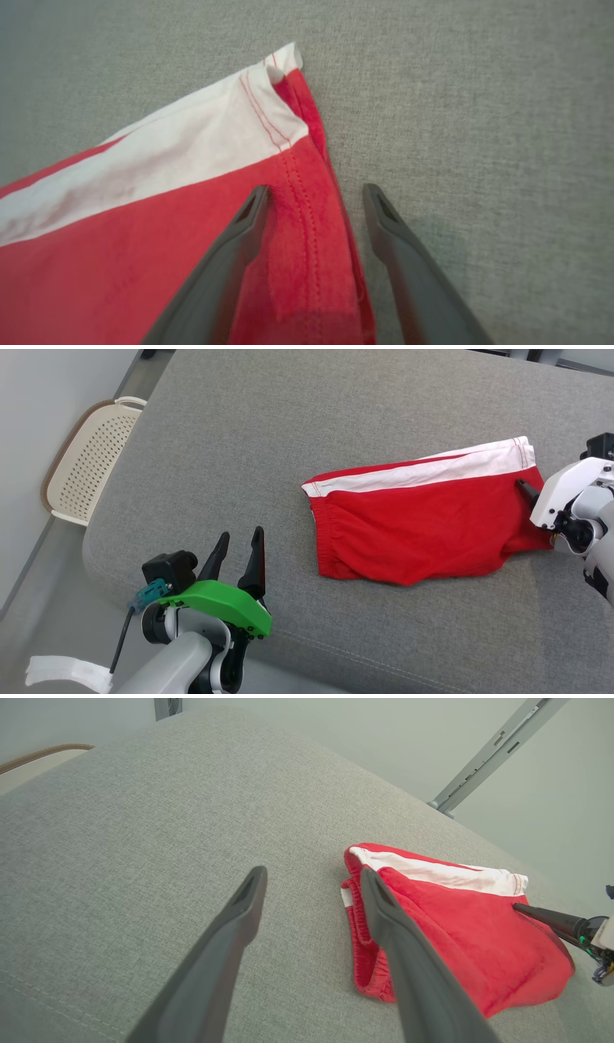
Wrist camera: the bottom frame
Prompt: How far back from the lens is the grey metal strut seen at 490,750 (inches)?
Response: 25.5 inches or so.

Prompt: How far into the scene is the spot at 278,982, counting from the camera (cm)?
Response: Maybe 18.2 centimeters.

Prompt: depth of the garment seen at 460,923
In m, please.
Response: Its depth is about 0.253 meters.

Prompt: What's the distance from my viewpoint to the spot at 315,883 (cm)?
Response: 23.5 centimeters or so.

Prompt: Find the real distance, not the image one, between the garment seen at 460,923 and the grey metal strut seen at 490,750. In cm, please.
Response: Roughly 65.6 centimeters in a straight line.

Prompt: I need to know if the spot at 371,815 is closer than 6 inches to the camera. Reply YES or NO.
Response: NO

